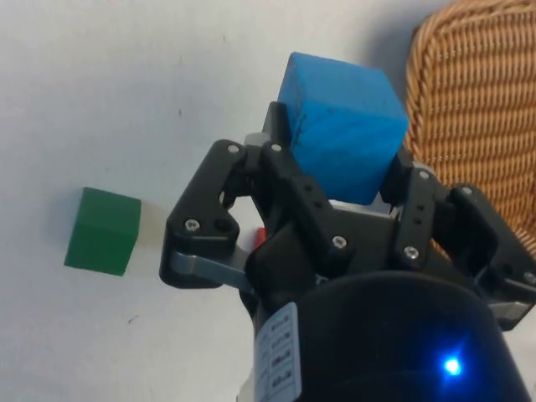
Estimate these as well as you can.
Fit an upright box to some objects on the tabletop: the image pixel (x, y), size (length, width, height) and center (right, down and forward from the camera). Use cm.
green cube: [104, 236]; [4.9, 4.9, 5.0]; [-14.0, 2.4, 43.9] cm

